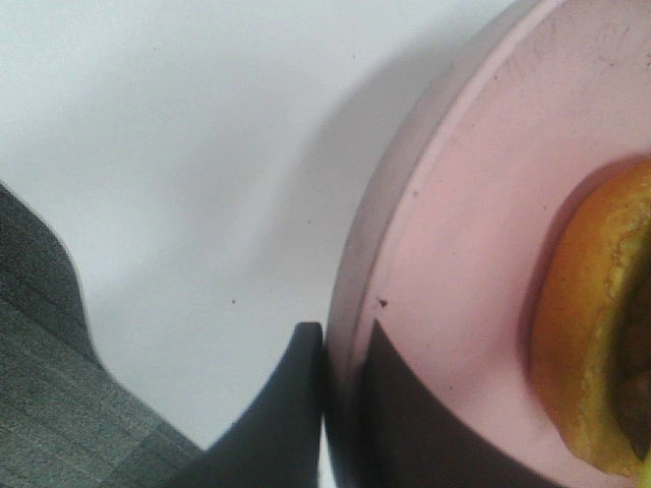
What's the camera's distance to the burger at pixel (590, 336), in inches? It's 5.1 inches away.
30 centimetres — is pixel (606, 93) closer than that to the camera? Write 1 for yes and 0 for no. 1
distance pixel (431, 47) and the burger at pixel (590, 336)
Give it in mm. 131 millimetres
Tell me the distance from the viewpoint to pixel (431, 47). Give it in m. 0.211 metres, roughly.
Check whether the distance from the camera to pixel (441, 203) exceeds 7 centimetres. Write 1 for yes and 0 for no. 1
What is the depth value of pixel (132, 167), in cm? 16.7 centimetres from the camera.
